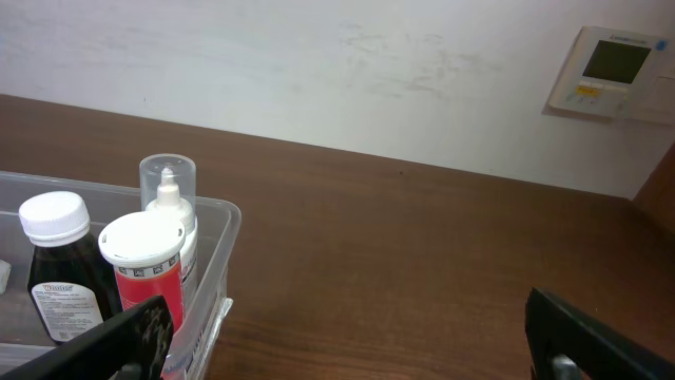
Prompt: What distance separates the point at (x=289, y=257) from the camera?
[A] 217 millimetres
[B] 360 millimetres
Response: B

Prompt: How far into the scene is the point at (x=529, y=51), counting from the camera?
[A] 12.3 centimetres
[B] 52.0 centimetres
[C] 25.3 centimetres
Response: B

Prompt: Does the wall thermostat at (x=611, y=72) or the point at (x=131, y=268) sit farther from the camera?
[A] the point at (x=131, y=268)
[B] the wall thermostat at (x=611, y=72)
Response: B

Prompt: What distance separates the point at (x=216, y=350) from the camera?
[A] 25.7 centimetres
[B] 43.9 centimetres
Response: A

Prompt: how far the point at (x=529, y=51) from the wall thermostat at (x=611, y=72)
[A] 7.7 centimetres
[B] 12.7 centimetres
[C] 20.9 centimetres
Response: B

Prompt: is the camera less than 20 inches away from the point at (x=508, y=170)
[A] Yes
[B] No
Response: B

